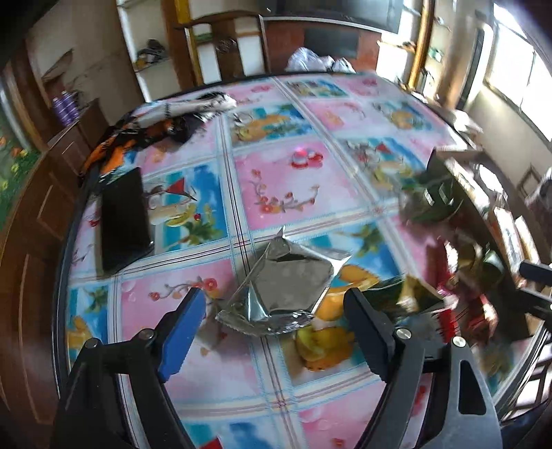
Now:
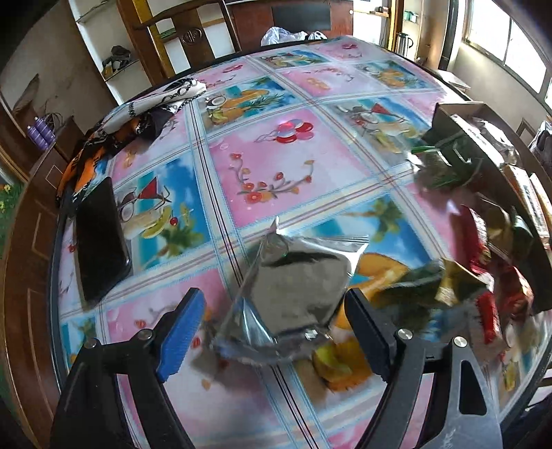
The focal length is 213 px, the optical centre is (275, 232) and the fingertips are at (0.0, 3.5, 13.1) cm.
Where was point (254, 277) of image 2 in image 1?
[259, 268]
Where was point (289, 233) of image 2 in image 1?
[291, 240]
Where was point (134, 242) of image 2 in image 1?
[158, 228]
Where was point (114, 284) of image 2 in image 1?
[134, 260]
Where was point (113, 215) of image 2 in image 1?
[140, 201]
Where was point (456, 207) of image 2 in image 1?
[434, 239]
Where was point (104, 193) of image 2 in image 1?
[133, 181]
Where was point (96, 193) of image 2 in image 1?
[124, 180]
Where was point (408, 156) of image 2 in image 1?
[399, 192]
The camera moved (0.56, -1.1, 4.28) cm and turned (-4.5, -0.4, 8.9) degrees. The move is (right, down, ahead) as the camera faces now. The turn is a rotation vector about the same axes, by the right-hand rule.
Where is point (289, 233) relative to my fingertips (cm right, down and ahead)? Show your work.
In image 1: (291, 240)
Lens distortion: small
Without the rotation = (291, 240) rotated by (4.5, 0.4, -8.9) degrees = (292, 221)
Parallax in y = 221 - 233 = -12 px
Pixels from centre = 221 - 232 = -11 px
Depth = (focal length × move down - pixels from centre × move ahead) / parallax = (213 × (-1.1) - (-11) × 4.28) / (-12) = (-234.3 - (-47.08)) / (-12) = -187.22 / (-12) = 15.6 cm
Right of the camera = (x - centre x) × depth / focal length = (289 - 275) × 15.6 / 213 = 1.0 cm
Down from the camera = (y - centre y) × depth / focal length = (233 - 232) × 15.6 / 213 = 0.1 cm
Offset = (right, down, depth) - fingertips = (1.0, 0.1, 15.6) - (0.0, 3.5, 13.1) = (1.0, -3.4, 2.5) cm
Between the fingers? no
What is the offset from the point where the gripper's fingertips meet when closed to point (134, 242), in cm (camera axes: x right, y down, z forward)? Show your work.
In image 1: (158, 228)
Lens distortion: too large to triangulate
Depth ≈ 17.2 cm
Right of the camera ≈ -13.6 cm
Down from the camera ≈ 1.0 cm
Offset = (right, down, depth) - fingertips = (-13.6, 1.0, 17.2) - (0.0, 3.5, 13.1) = (-13.6, -2.5, 4.1) cm
Between the fingers? no
